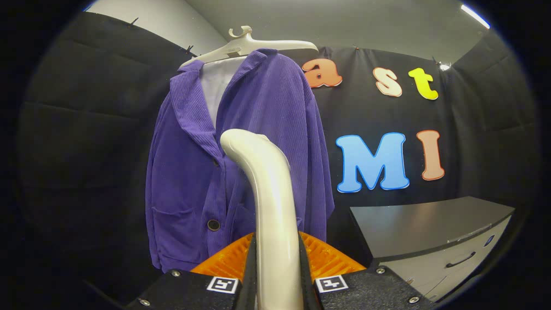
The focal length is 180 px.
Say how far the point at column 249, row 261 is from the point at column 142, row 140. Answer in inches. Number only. 36.8
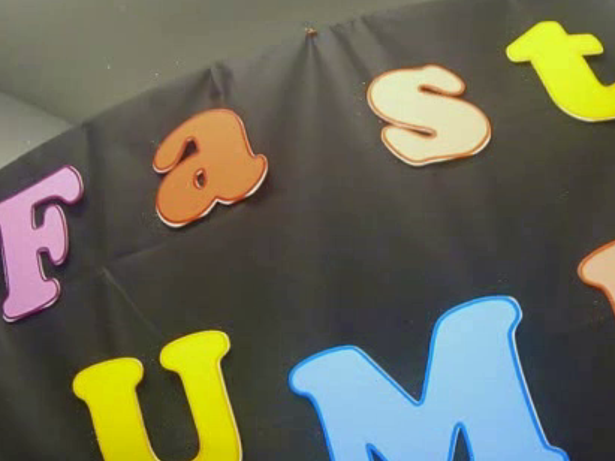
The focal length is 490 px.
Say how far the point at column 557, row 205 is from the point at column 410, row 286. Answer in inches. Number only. 10.3
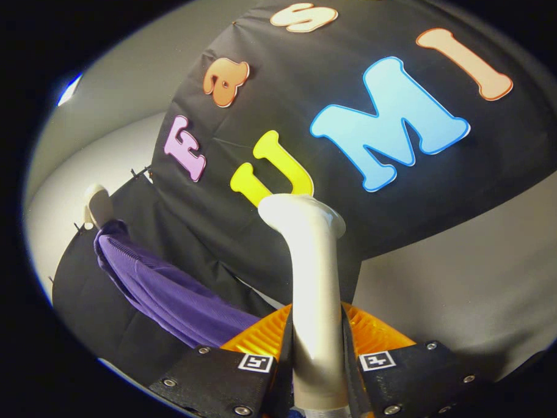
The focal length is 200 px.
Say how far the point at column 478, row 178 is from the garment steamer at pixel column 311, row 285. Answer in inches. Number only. 21.1
